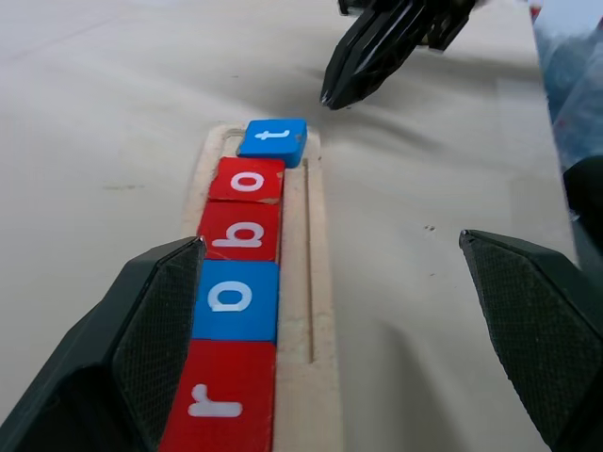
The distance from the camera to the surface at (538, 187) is nineteen centimetres.
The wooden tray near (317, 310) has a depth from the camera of thirteen centimetres.
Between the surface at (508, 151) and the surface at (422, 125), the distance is five centimetres.
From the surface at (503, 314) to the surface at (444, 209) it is ten centimetres.
